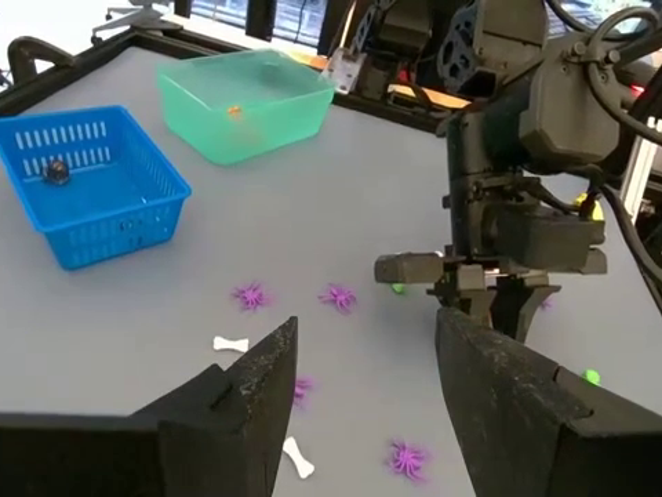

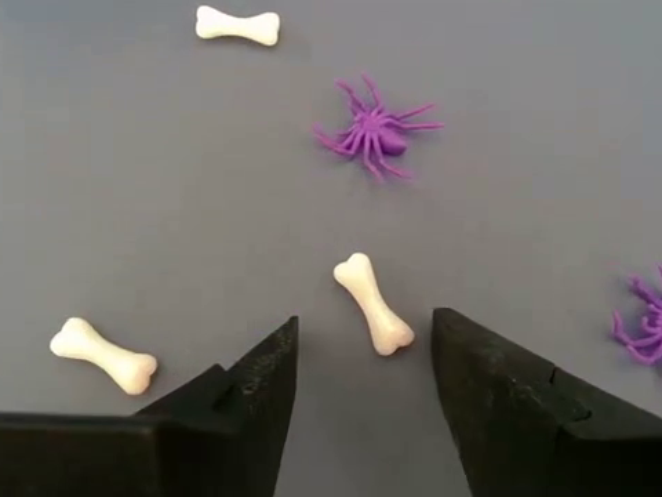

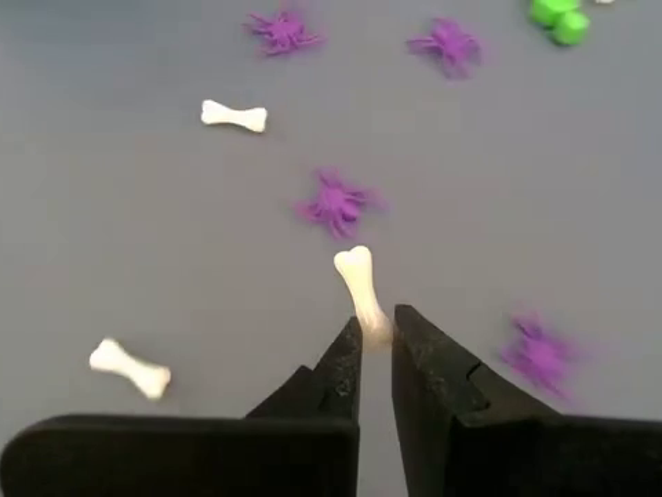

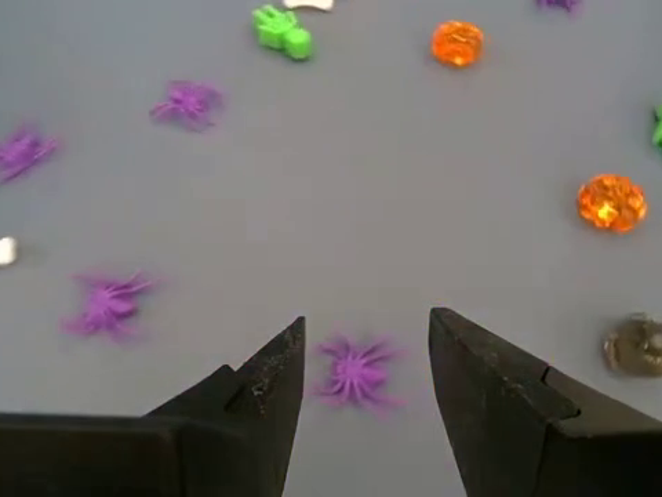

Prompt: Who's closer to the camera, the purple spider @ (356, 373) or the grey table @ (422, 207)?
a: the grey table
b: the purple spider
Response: b

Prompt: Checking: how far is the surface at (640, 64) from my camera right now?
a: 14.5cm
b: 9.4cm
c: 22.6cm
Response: c

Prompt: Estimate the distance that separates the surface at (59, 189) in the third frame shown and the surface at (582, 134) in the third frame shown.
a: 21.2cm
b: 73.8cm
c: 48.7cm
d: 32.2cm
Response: a

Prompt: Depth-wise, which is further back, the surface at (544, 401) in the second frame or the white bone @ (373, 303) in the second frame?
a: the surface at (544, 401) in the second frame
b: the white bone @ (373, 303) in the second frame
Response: b

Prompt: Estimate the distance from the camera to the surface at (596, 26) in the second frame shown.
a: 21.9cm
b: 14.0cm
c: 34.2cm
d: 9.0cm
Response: b

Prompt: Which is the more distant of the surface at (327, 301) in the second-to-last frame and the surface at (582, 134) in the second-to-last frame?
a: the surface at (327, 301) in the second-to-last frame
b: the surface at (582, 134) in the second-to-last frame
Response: b

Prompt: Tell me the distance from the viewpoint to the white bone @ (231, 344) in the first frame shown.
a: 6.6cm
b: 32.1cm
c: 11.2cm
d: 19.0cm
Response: b

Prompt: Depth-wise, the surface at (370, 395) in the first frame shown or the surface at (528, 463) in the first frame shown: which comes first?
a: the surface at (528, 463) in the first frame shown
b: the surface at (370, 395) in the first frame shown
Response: a

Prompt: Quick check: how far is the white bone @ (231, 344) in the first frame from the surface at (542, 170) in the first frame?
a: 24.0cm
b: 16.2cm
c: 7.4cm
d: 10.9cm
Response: a

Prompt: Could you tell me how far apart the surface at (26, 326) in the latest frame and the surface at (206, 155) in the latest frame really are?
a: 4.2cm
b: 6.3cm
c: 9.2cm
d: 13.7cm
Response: c

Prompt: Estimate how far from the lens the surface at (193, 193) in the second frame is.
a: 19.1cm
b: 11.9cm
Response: b

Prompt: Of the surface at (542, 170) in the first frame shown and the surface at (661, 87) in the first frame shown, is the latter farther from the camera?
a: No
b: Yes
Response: b

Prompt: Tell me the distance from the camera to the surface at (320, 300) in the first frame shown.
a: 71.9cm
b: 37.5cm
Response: b

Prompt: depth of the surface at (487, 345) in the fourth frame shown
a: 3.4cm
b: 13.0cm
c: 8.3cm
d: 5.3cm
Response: c

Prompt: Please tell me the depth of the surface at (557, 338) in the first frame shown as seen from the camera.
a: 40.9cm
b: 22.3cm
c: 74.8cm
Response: a

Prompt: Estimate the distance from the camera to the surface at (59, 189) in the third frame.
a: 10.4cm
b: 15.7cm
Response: b

